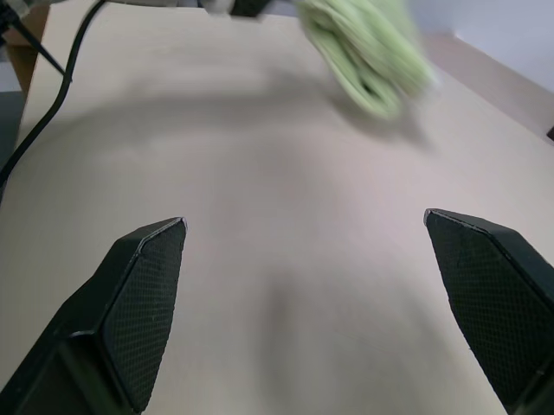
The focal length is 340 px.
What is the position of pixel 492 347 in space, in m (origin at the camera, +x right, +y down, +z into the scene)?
(0.046, 0.030, 0.071)

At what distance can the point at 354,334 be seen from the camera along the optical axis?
181 millimetres

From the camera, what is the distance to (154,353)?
7.5 centimetres

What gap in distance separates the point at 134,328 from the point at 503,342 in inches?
2.88

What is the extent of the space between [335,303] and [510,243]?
0.134 m

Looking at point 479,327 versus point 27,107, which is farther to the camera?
point 27,107

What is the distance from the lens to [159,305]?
0.079 metres

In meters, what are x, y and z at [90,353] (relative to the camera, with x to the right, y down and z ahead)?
(-0.030, 0.024, 0.056)

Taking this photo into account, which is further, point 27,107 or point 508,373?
point 27,107

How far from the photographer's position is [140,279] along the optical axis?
2.73 inches

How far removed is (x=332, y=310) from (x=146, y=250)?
0.465 feet

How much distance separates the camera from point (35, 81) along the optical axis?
0.312 meters

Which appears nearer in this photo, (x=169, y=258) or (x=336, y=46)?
(x=169, y=258)

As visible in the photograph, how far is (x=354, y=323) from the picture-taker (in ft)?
0.608

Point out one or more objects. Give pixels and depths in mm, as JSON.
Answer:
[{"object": "towel", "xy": [367, 47], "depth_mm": 292}]

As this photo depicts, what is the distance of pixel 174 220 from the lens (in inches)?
3.69

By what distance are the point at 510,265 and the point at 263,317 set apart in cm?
13.9

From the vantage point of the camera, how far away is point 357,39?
0.290m
